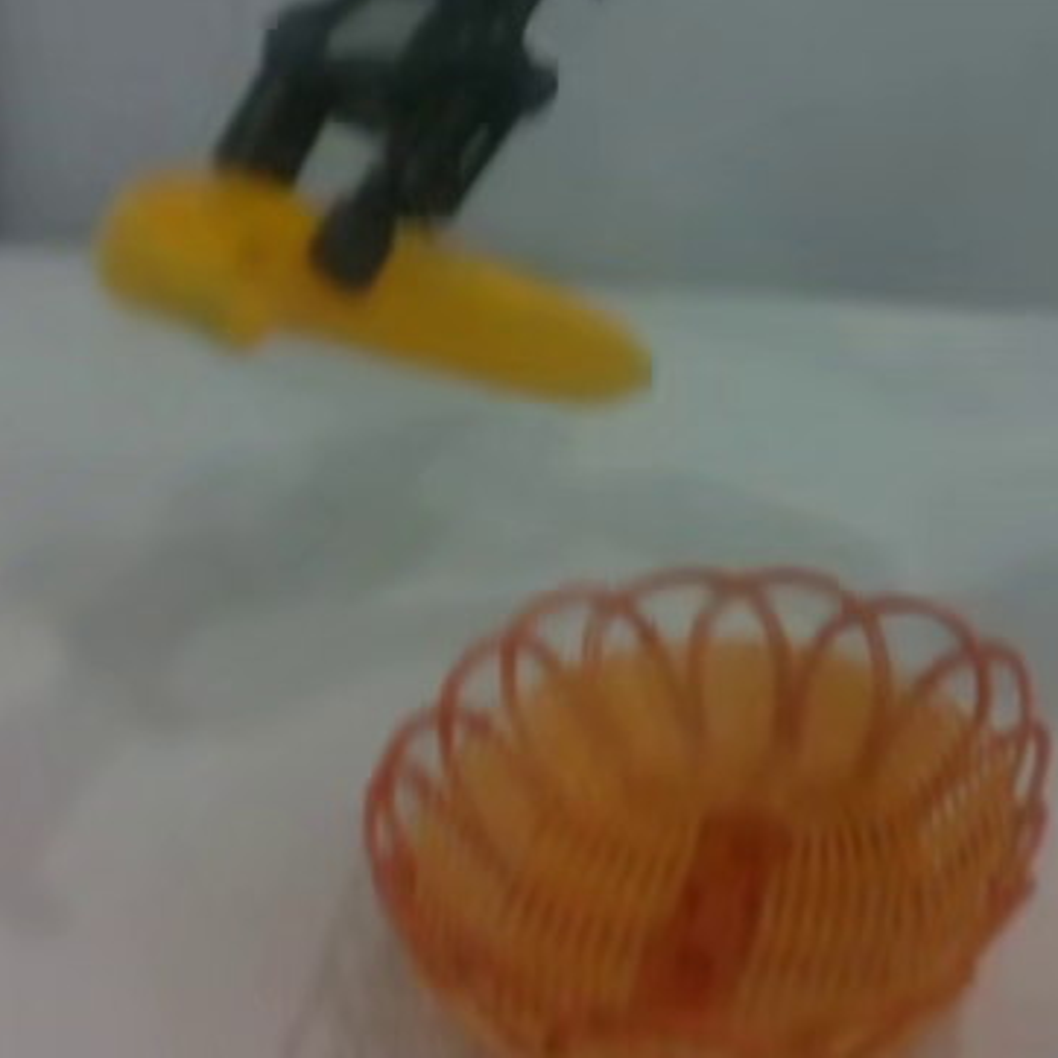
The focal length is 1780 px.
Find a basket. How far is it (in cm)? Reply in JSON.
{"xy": [708, 811], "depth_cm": 40.1}
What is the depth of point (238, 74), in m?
0.896
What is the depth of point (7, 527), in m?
0.579
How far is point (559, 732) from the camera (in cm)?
40.4
